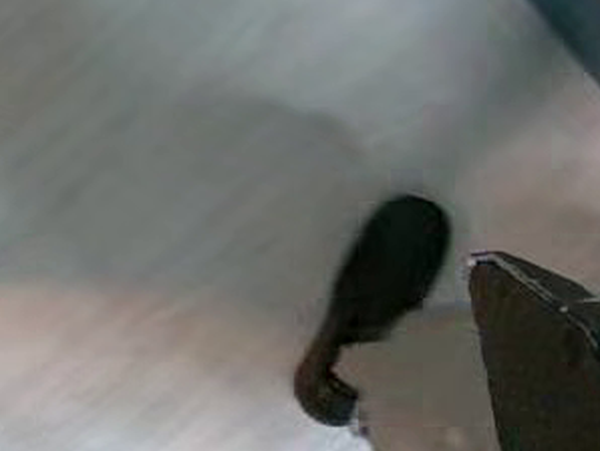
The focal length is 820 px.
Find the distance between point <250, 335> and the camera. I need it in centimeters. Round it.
63 centimetres
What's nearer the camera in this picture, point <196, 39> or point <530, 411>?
point <530, 411>
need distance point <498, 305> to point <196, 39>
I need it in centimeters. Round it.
52 centimetres
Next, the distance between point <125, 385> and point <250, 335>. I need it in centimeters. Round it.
10 centimetres
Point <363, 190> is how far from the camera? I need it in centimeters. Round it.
63 centimetres
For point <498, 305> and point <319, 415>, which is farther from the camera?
point <319, 415>
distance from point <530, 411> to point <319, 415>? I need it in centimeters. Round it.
53 centimetres
